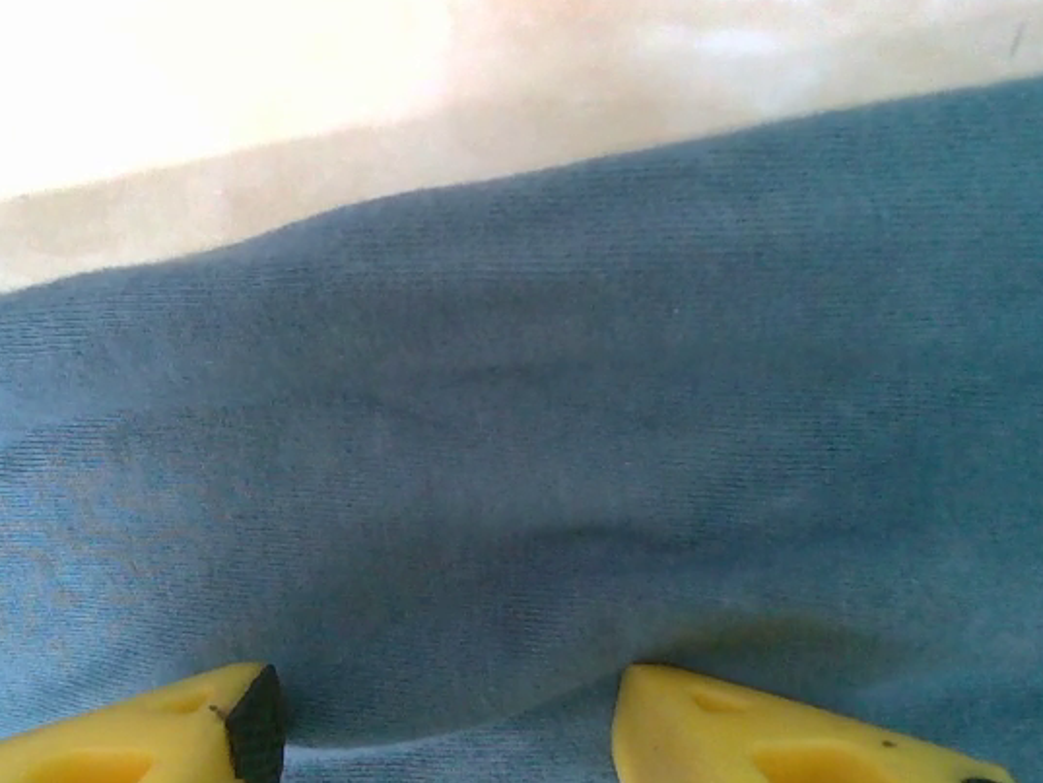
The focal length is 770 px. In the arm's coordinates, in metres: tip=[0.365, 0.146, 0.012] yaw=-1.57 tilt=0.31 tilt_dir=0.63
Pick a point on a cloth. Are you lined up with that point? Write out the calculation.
Cloth: at (707, 405)
Spot straight below the gripper: (455, 692)
Offset right in the picture ≈ 0.028 m
Offset up in the picture ≈ 0.037 m
Picture right, in the arm's axes = (cos(yaw), sin(yaw)) = (cos(-1.57), sin(-1.57)) = (0.001, -1.000)
Picture up, in the arm's axes = (-sin(yaw), cos(yaw)) = (1.000, 0.001)
Move = offset right · picture right + offset up · picture up = 0.028 · (0.001, -1.000) + 0.037 · (1.000, 0.001) = (0.037, -0.028) m
New position = tip + move = (0.365, 0.146) + (0.037, -0.028) = (0.402, 0.118) m
Length of the move = √(0.037² + (-0.028)²) = 0.046 m
Lined up (within 0.02 m)? 0.046 ≥ 0.02, so no
